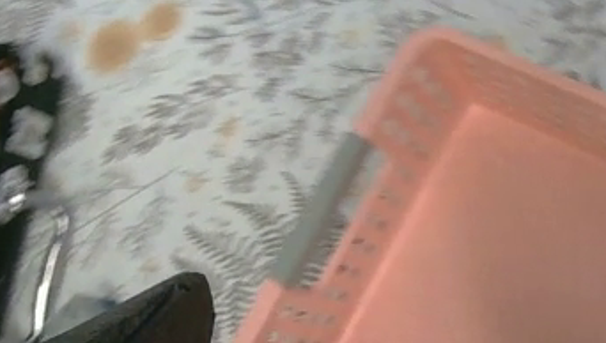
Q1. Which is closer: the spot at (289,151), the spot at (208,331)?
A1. The spot at (208,331)

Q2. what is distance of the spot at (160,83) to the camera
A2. 53.7 cm

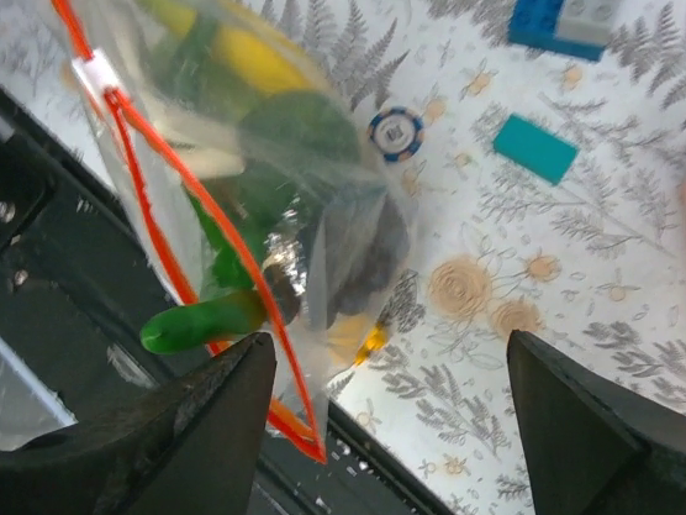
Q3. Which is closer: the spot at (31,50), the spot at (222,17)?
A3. The spot at (222,17)

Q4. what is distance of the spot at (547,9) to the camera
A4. 34.3 cm

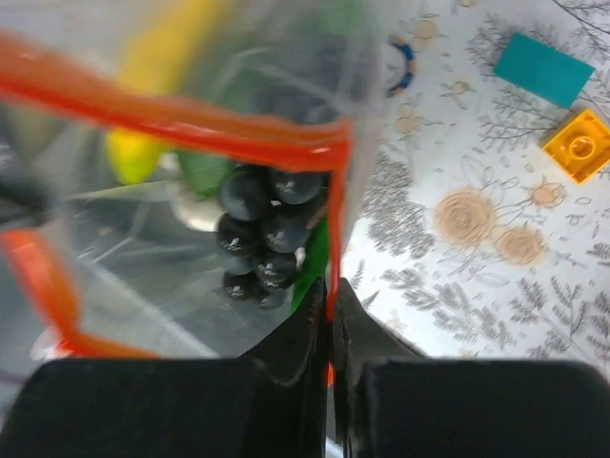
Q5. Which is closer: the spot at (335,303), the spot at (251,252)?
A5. The spot at (335,303)

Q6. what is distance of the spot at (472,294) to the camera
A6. 29.5 cm

